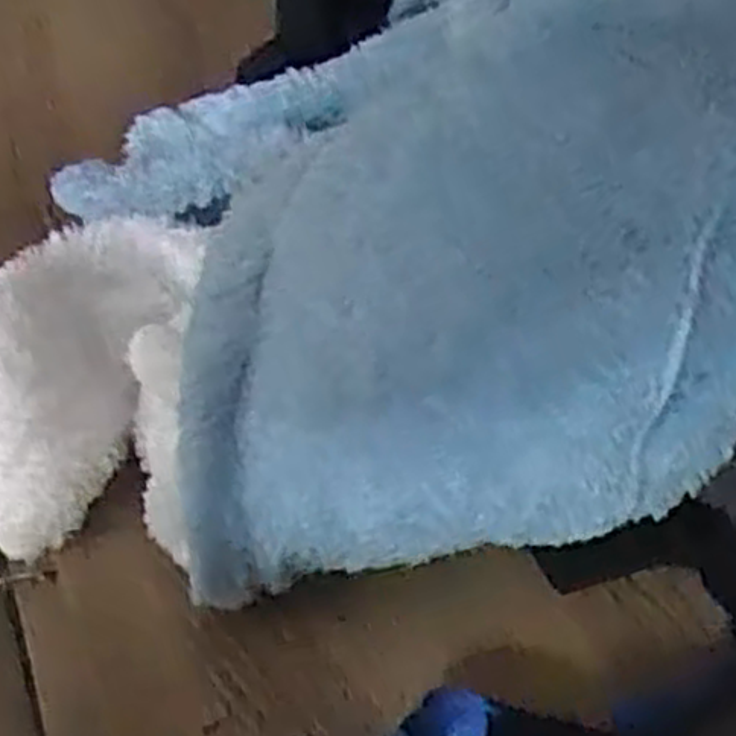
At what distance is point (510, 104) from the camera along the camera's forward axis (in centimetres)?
42.5

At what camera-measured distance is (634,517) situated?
0.479 metres

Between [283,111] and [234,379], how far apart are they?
183 millimetres

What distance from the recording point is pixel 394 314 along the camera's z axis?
1.376 feet

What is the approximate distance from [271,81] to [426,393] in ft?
0.792

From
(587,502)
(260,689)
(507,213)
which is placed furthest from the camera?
(260,689)

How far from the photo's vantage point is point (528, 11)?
0.455 m

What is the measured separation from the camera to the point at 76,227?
0.588 meters

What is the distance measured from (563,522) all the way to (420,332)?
10.8 centimetres

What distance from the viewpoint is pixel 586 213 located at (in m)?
0.418

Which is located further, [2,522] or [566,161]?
[2,522]

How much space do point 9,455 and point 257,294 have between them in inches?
6.62

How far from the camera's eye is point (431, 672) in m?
0.527

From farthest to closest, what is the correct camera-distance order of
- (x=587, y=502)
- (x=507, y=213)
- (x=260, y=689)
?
1. (x=260, y=689)
2. (x=587, y=502)
3. (x=507, y=213)

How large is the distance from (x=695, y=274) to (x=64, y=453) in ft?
0.925

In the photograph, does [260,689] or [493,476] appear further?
[260,689]

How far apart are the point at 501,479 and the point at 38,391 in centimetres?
23.1

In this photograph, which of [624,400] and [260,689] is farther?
[260,689]

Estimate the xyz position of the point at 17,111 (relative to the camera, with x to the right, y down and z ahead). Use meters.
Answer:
(-0.192, -0.139, 0.652)

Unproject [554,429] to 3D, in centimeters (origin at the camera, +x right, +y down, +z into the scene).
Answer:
(6.7, 2.3, 43.2)

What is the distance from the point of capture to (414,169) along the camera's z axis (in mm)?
428

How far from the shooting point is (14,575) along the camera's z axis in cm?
92.7

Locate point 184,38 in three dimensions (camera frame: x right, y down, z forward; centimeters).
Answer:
(-10.1, -17.9, 66.3)
